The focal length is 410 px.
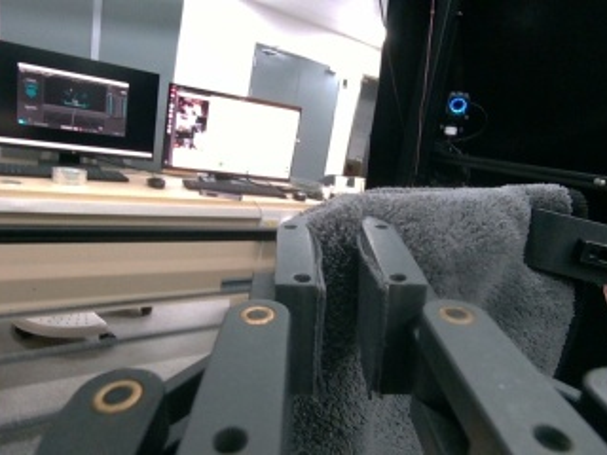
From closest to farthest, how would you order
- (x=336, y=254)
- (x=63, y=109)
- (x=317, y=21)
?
(x=336, y=254)
(x=63, y=109)
(x=317, y=21)

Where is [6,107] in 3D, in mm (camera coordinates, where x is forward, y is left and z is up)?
(1406, 1044, 424)

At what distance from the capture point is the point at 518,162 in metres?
1.40

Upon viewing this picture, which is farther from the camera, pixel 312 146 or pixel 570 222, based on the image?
pixel 312 146

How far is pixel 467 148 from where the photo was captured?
5.089 feet

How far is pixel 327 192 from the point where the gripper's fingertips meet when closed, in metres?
1.97

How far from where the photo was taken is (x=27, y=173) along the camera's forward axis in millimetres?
1327

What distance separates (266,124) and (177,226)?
36.10 inches

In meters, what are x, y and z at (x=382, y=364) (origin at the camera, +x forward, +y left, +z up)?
(0.079, -0.015, -0.026)

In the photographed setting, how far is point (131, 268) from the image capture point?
4.694 feet

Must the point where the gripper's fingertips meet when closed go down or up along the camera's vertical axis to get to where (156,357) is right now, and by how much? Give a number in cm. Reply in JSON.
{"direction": "down", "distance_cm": 54.7}

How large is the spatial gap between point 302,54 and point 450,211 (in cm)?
540.7

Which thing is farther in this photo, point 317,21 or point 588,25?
point 317,21

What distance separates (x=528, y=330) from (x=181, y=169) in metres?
1.77

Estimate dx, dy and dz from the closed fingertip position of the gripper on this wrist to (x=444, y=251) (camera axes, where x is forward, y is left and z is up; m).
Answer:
(0.028, -0.042, -0.001)

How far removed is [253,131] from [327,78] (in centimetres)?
387.5

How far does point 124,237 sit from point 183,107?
856mm

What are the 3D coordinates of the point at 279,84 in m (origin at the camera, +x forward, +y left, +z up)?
(5.043, 0.291, 1.757)

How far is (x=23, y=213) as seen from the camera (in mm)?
1151

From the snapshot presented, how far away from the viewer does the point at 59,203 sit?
1.19m

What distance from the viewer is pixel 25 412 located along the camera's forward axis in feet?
4.32

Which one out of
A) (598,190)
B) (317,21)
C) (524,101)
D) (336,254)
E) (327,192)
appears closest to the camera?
(336,254)

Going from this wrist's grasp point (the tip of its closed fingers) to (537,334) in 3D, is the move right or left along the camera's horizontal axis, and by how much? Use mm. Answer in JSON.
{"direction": "right", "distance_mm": 91}

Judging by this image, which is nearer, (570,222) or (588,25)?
(570,222)

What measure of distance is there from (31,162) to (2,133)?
143mm

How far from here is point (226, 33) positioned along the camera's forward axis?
4.49 metres

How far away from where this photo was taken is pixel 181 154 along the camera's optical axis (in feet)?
5.83
